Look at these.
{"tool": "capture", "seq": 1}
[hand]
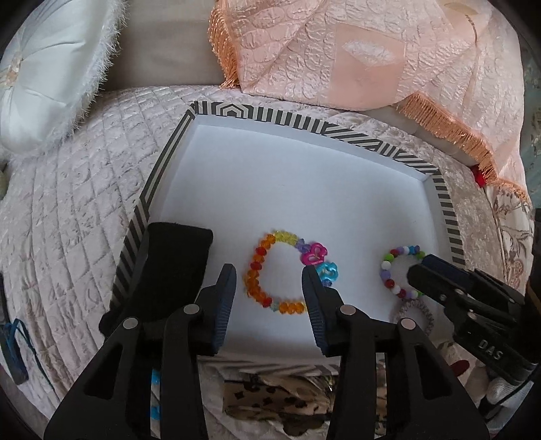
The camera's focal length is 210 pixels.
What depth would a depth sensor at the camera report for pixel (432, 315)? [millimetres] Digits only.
158
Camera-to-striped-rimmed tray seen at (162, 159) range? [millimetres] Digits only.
157
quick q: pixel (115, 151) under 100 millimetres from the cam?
no
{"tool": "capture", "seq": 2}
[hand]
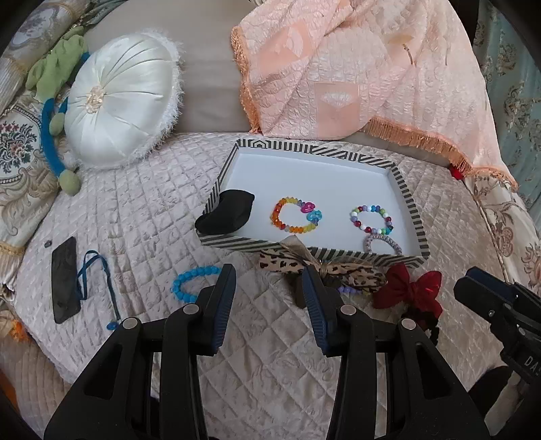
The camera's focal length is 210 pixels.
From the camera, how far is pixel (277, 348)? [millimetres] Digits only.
196
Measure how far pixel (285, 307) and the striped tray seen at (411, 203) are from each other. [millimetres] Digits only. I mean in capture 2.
273
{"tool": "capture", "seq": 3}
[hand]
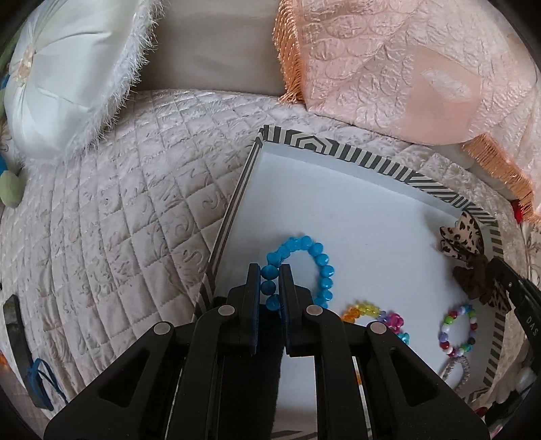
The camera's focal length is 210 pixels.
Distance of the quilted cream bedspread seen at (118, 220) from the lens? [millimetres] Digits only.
161
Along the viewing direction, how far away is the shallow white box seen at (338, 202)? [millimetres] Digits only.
174
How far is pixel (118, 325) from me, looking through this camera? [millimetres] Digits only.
124
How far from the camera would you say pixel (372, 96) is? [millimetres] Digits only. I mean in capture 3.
205
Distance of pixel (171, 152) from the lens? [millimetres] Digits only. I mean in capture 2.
434
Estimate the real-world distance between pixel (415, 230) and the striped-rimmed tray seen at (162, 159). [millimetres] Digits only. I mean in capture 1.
276
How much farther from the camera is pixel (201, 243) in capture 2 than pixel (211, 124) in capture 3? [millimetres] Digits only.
62
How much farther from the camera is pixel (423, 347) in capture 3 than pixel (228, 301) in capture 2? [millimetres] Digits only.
25
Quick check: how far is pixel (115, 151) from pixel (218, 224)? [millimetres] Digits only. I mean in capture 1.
175
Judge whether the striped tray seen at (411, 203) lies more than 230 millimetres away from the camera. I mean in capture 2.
yes
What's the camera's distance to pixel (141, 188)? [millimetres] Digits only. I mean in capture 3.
176
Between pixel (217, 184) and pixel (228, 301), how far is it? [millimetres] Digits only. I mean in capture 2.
245
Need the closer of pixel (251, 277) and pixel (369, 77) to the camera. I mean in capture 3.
pixel (251, 277)
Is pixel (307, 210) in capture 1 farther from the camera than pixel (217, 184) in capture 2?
no
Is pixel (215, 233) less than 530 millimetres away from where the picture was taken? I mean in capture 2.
yes
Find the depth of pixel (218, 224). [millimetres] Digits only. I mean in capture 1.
172
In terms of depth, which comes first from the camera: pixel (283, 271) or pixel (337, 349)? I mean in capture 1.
pixel (337, 349)
